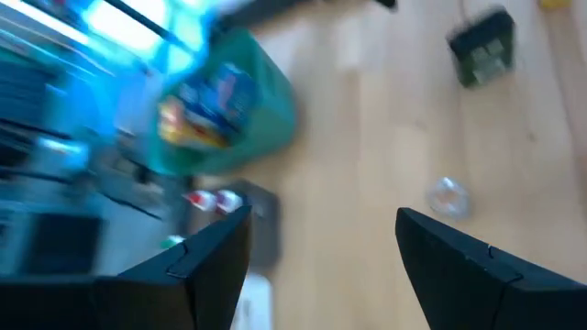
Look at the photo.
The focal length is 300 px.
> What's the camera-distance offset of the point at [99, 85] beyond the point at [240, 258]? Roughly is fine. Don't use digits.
Three hundred thirty-seven centimetres.
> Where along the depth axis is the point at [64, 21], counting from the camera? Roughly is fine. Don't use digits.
Three hundred ninety-six centimetres.
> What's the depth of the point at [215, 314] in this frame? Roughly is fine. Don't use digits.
Seven centimetres.
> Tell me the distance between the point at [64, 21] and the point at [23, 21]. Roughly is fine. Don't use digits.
Forty-two centimetres.
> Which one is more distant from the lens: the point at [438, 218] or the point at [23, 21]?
The point at [23, 21].
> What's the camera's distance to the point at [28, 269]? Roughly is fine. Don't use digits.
Two hundred twenty-two centimetres.
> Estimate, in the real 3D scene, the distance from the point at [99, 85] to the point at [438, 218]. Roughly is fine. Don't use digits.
Four hundred ten centimetres.
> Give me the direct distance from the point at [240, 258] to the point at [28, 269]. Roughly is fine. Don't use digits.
Three hundred one centimetres.
